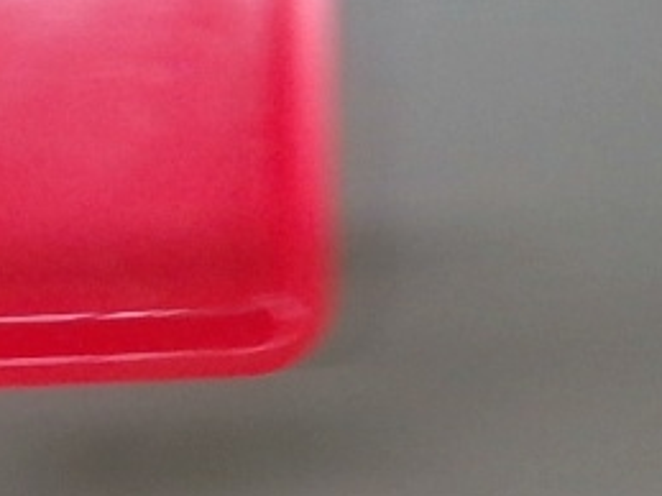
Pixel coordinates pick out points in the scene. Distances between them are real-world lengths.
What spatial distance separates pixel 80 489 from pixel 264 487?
0.093 meters

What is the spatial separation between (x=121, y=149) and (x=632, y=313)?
26.3 centimetres

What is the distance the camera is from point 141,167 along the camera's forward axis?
45.8 cm

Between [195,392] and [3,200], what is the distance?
0.129m

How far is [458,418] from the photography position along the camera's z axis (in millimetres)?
502

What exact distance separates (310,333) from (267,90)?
112mm

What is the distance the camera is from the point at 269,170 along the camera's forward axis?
0.466 meters

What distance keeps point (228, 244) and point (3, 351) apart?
11.6 centimetres

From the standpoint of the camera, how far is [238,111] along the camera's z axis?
46.0 centimetres

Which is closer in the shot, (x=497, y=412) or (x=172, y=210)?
(x=172, y=210)

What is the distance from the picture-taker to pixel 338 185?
1.552ft

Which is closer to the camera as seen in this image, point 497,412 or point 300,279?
point 300,279

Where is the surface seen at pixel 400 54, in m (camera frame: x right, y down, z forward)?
(0.030, -0.087, 0.467)

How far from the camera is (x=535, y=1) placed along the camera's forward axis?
473mm

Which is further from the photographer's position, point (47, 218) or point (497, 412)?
point (497, 412)

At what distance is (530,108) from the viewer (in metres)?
0.481

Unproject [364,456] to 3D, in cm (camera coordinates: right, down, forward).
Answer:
(1.6, 10.6, 49.8)

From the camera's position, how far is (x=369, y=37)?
18.26 inches

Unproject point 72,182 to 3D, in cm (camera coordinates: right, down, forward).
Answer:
(-12.0, -3.0, 45.4)

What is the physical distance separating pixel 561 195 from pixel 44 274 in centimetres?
24.9

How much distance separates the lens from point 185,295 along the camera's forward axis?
18.52 inches
